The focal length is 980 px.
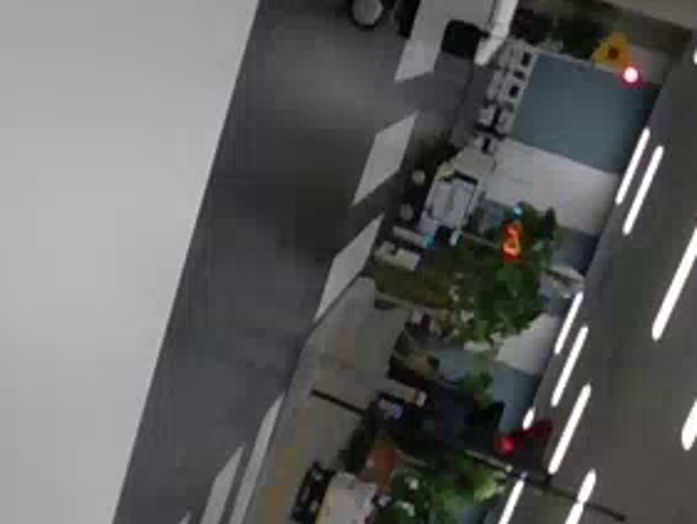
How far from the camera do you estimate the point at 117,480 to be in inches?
27.02

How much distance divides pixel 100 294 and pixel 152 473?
3.88m

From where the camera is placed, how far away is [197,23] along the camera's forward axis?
517 millimetres

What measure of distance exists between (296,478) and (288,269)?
3903mm

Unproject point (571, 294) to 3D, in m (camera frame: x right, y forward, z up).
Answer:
(2.848, 12.709, -0.409)

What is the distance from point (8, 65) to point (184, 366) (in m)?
3.86

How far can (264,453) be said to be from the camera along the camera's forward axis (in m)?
7.04

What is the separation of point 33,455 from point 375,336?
948.4cm

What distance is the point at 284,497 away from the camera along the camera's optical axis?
8.75m

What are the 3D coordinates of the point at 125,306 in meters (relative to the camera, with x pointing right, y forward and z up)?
(-0.132, 0.572, -0.026)

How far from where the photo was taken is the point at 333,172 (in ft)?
18.78

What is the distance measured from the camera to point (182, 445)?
4623 millimetres

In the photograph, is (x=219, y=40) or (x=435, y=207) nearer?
(x=219, y=40)

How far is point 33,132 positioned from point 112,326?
0.20m

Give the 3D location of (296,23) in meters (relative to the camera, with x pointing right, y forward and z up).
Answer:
(-0.209, 3.834, 0.944)

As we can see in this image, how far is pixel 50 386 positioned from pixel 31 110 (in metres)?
0.18

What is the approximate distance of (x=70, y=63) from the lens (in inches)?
15.74

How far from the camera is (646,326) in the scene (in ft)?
31.02

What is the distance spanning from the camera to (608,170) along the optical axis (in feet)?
48.30
